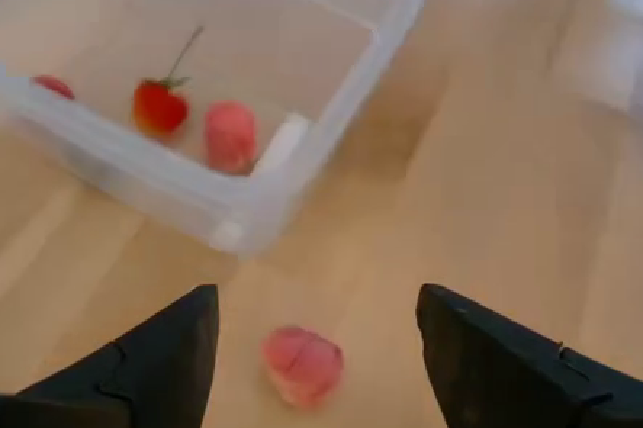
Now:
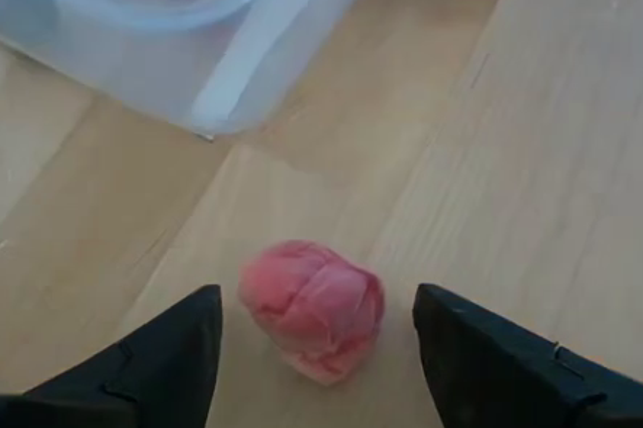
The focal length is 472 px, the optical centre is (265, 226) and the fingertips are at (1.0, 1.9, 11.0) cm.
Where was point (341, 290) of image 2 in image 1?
[320, 358]
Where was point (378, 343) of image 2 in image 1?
[339, 389]
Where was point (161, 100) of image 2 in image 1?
[193, 225]
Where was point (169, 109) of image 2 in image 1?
[199, 231]
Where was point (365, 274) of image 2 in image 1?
[333, 346]
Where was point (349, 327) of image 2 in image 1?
[324, 377]
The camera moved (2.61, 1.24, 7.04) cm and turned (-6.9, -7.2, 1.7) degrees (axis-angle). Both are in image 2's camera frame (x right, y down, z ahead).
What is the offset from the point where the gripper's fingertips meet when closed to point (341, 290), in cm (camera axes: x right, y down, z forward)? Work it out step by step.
Same point in image 1: (320, 358)
Lens distortion: small
With the camera's turn undone = (320, 358) rotated by (6.9, 7.2, -1.7) degrees = (382, 298)
Disparity in x = 382 - 341 = 41 px
Pixels from centre = 382 - 265 = 117 px
Depth = (focal length · move right - pixels from centre · move ahead) / disparity = (472 · 2.61 - 117 · 7.04) / 41 = (1231.92 - 823.68) / 41 = 408.24 / 41 = 10.0 cm
Right of the camera = (x - centre x) · depth / focal length = (341 - 265) · 10.0 / 472 = 1.6 cm
Down from the camera = (y - centre y) · depth / focal length = (290 - 226) · 10.0 / 472 = 1.4 cm
Offset = (right, down, depth) - fingertips = (1.6, 1.4, 10.0) - (1.0, 1.9, 11.0) = (0.6, -0.5, -1.0) cm
Would closing now pinch that exact spot? yes
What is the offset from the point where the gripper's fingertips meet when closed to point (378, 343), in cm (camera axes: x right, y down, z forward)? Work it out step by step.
Same point in image 1: (339, 389)
Lens distortion: small
With the camera's turn undone = (339, 389) rotated by (6.9, 7.2, -1.7) degrees = (402, 328)
Disparity in x = 402 - 378 = 24 px
Pixels from centre = 402 - 265 = 137 px
Depth = (focal length · move right - pixels from centre · move ahead) / disparity = (472 · 2.61 - 137 · 7.04) / 24 = (1231.92 - 964.48) / 24 = 267.44 / 24 = 11.1 cm
Right of the camera = (x - centre x) · depth / focal length = (378 - 265) · 11.1 / 472 = 2.7 cm
Down from the camera = (y - centre y) · depth / focal length = (343 - 226) · 11.1 / 472 = 2.8 cm
Offset = (right, down, depth) - fingertips = (2.7, 2.8, 11.1) - (1.0, 1.9, 11.0) = (1.7, 0.9, 0.1) cm
Would closing now pinch that exact spot? yes
